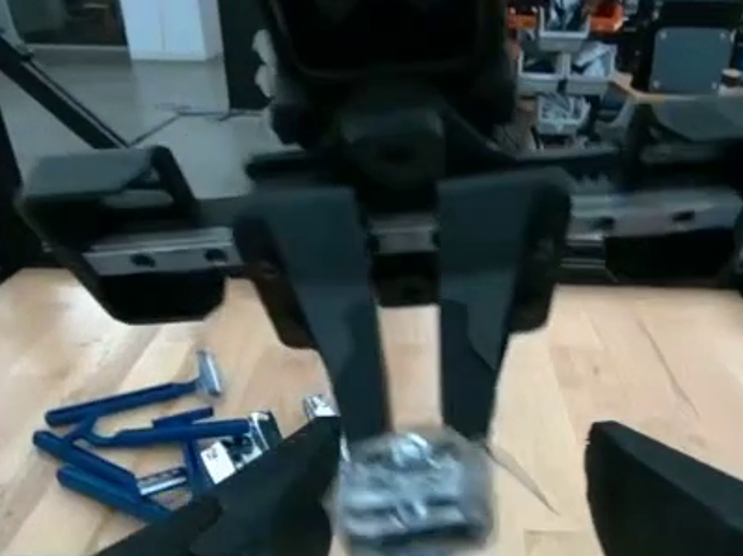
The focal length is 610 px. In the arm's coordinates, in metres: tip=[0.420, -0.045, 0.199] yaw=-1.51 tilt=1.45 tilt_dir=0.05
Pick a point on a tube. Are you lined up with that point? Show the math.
Tube: at (406, 493)
Going straight down, the gripper lands at: (458, 450)
Offset right in the picture ≈ -0.009 m
Offset up in the picture ≈ -0.006 m
Picture right, in the arm's axes = (cos(yaw), sin(yaw)) = (cos(-1.51), sin(-1.51)) = (0.061, -0.998)
Picture up, in the arm's axes = (-sin(yaw), cos(yaw)) = (0.998, 0.061)
Move = offset right × picture right + offset up × picture up = -0.009 × (0.061, -0.998) + (-0.006) × (0.998, 0.061) = (-0.007, 0.009) m
Goal = tip + move = (0.420, -0.045) + (-0.007, 0.009) = (0.413, -0.036) m
Distance to move = √((-0.007)² + 0.009²) = 0.011 m
Lined up (within 0.02 m)? 0.011 < 0.02, so yes
